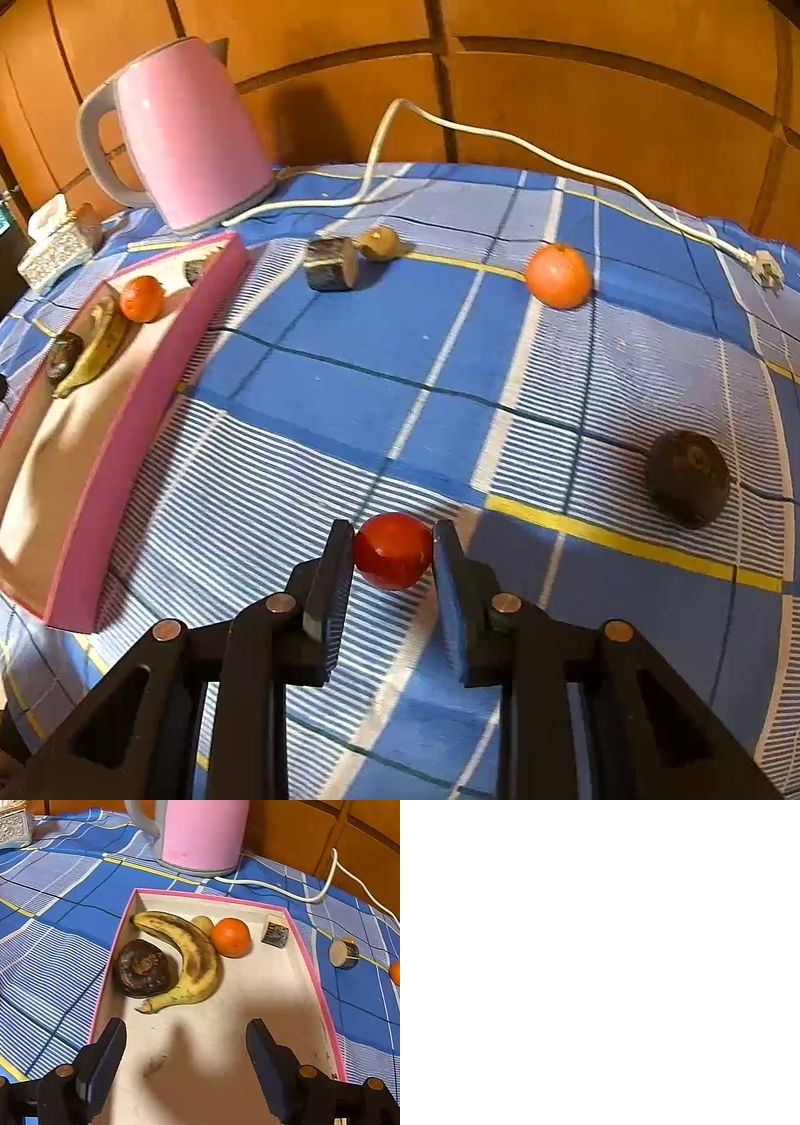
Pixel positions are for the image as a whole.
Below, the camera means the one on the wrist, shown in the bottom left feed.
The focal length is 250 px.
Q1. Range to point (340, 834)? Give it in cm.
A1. 40.0 cm

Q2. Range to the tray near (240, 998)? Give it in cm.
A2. 22.2 cm

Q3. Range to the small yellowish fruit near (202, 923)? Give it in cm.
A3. 24.8 cm

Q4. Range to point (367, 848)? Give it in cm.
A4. 39.3 cm

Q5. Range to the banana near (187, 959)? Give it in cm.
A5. 21.5 cm

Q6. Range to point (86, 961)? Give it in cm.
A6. 22.0 cm

